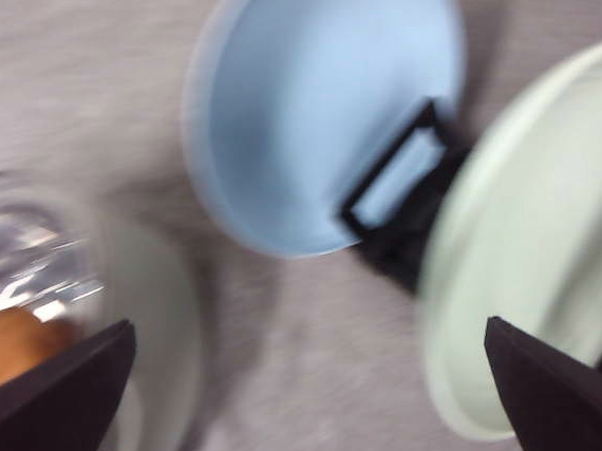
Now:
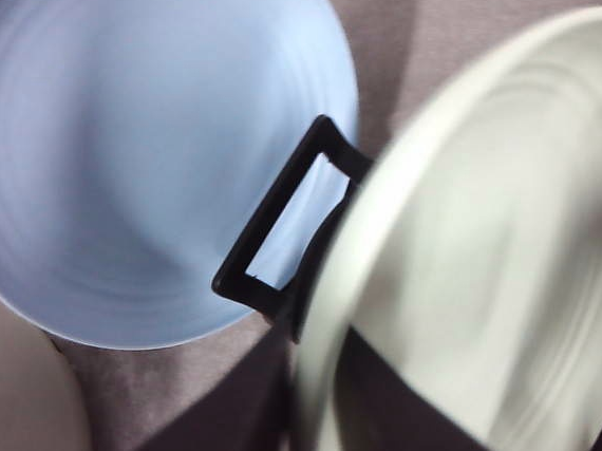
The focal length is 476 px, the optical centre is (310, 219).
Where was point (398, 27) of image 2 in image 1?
[488, 39]
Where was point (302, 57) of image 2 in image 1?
[423, 50]
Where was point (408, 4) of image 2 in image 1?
[498, 21]
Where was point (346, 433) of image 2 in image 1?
on the gripper
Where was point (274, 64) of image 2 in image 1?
[400, 53]
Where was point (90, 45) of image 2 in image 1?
[286, 22]
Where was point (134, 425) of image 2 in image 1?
[239, 324]
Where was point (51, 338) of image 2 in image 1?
[173, 252]
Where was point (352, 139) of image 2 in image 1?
[446, 120]
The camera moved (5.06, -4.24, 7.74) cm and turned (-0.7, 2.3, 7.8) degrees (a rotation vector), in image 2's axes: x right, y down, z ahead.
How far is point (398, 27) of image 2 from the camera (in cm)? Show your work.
Same point in image 1: (488, 39)
Lens distortion: small
With the camera's turn undone = (488, 39) rotated by (0.7, -2.3, -7.8) degrees = (441, 14)
Shift in x = 441 − 398 = 43 px
Pixels from centre = 441 − 310 = 131 px
Depth = (focal length × move right − pixels from centre × move ahead) ÷ shift = (476 × 5.06 − 131 × 7.74) ÷ 43 = (2408.56 − 1013.94) ÷ 43 = 1394.62 ÷ 43 = 32.4 cm
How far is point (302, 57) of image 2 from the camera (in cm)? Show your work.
Same point in image 1: (423, 50)
Lens distortion: small
With the camera's turn undone = (423, 50) rotated by (0.7, -2.3, -7.8) degrees = (379, 32)
Shift in x = 379 − 302 = 77 px
Pixels from centre = 379 − 310 = 69 px
Depth = (focal length × move right − pixels from centre × move ahead) ÷ shift = (476 × 5.06 − 69 × 7.74) ÷ 77 = (2408.56 − 534.06) ÷ 77 = 1874.5 ÷ 77 = 24.3 cm
